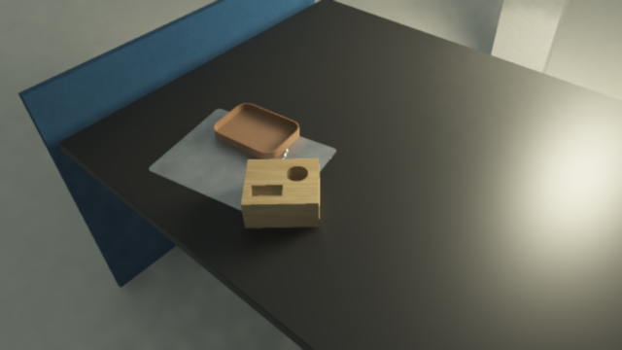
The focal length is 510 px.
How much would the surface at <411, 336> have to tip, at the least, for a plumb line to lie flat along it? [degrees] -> 90
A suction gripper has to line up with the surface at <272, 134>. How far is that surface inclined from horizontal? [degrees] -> 0
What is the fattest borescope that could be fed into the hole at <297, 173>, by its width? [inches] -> 1.7
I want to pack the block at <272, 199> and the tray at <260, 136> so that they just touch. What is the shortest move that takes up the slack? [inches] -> 2.7
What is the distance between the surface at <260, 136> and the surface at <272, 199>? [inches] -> 10.6
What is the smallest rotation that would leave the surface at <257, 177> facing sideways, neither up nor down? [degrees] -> 90
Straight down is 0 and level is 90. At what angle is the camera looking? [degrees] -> 46
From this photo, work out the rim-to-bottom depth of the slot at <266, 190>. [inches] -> 0.5
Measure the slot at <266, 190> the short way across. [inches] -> 1.1
